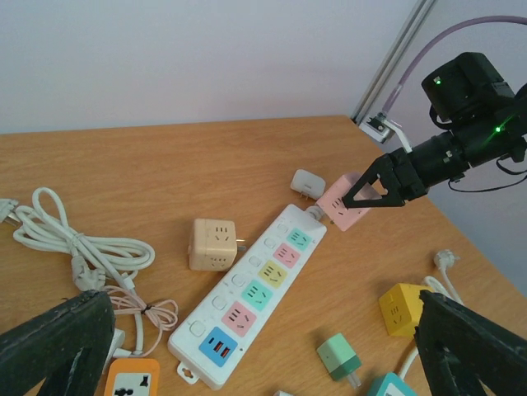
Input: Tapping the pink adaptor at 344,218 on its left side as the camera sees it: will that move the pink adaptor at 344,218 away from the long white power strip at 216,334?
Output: yes
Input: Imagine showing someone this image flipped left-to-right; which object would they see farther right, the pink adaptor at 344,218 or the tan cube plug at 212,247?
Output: the tan cube plug
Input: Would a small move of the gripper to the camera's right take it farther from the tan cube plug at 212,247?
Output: yes
